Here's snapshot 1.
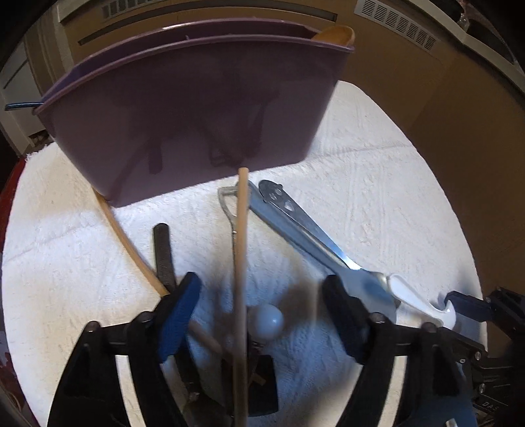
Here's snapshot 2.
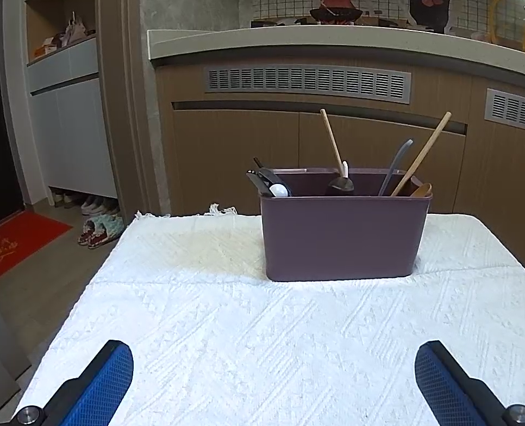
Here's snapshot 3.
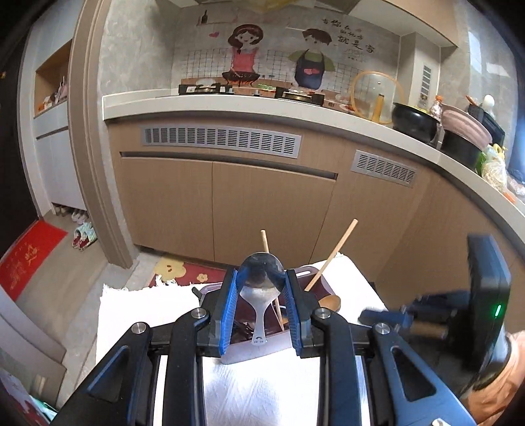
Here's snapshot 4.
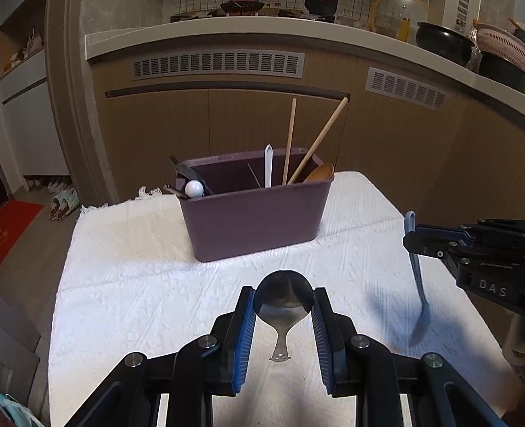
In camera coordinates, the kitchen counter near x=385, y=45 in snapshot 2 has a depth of 68.0cm.
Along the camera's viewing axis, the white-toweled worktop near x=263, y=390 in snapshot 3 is 22.8cm out.
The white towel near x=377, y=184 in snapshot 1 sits 16.6cm from the camera.
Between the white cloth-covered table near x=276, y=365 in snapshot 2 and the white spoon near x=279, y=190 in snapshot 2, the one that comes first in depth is the white cloth-covered table.
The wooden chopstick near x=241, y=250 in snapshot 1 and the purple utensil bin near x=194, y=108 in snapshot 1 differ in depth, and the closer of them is the purple utensil bin.
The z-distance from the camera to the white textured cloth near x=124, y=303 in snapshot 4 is 26.1cm.
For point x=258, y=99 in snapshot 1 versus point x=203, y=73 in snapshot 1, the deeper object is point x=258, y=99 in snapshot 1.
